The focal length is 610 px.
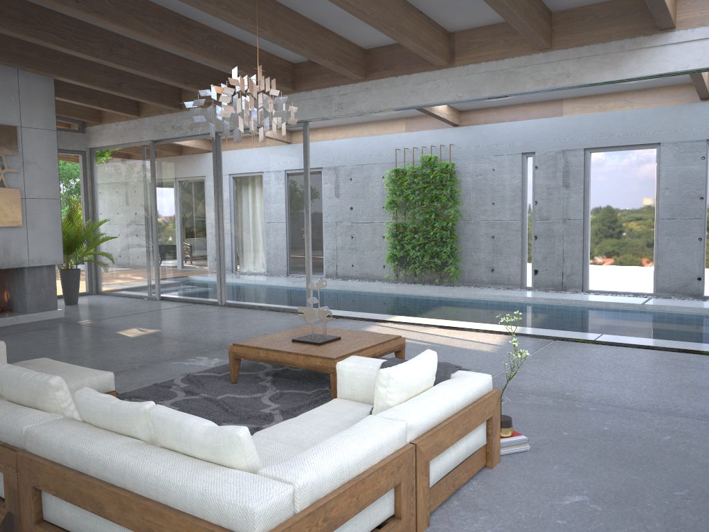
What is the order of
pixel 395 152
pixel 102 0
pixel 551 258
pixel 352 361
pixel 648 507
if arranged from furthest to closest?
pixel 395 152, pixel 551 258, pixel 102 0, pixel 352 361, pixel 648 507

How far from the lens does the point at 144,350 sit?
21.5 ft

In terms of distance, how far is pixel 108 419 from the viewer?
2.54m

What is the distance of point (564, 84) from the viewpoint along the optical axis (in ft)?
21.3

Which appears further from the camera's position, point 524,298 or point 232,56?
point 524,298

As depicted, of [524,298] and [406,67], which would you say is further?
[524,298]

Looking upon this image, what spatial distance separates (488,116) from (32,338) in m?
8.46

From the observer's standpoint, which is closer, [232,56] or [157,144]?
[232,56]

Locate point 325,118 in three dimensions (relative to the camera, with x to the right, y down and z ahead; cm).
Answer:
(-39, -201, 837)

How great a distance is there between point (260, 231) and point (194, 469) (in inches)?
288

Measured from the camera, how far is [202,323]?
819cm

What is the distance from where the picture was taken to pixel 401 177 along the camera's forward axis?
1237cm

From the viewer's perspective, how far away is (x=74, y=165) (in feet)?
37.0

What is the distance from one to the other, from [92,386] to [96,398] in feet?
6.36

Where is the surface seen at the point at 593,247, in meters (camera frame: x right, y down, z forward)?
(4.13, -0.32, 10.60)

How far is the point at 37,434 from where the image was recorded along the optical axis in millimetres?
2570

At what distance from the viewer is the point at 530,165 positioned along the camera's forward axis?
11119 millimetres

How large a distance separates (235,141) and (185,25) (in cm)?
331

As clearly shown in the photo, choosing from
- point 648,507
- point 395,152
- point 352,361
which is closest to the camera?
point 648,507

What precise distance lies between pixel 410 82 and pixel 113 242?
6.58 metres

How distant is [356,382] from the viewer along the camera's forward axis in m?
3.68

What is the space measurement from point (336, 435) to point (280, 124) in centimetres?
269

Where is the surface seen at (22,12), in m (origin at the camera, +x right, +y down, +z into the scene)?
(-3.55, -2.71, 6.57)
